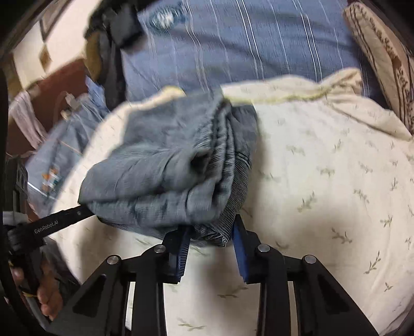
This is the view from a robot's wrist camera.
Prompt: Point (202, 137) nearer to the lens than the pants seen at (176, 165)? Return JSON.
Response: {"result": false}

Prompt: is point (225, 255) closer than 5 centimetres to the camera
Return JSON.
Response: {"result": false}

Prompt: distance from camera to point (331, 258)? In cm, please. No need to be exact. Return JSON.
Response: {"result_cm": 10}

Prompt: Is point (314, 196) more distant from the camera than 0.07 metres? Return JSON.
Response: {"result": true}

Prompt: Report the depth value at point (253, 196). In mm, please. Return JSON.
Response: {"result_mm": 161}

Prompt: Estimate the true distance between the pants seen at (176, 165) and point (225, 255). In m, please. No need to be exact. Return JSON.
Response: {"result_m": 0.09}

